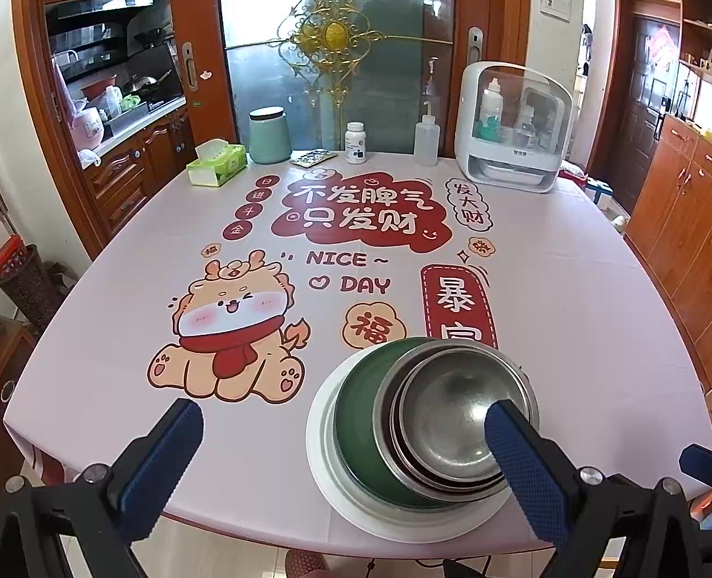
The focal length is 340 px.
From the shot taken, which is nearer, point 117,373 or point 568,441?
point 568,441

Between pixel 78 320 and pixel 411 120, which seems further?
pixel 411 120

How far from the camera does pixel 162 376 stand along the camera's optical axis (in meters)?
0.37

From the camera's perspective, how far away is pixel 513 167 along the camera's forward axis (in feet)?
2.27

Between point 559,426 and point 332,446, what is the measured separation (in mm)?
265

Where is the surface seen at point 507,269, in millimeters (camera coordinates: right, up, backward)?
(250, 35, -519)

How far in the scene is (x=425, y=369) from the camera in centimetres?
26.8

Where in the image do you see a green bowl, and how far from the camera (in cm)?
[359, 423], 30.3 cm

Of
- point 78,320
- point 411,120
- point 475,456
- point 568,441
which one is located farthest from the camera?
point 411,120

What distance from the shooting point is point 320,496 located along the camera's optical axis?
0.28 metres

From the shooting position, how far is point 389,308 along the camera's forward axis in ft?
1.49

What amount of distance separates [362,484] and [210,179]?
72.5 centimetres

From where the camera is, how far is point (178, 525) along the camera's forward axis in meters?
0.79

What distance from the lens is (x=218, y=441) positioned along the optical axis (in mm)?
312

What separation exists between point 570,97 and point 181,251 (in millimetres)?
884

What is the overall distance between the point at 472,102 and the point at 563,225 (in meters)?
0.33

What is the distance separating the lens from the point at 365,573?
0.73 m

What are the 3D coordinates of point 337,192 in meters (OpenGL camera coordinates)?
(-0.038, 0.205, -0.695)
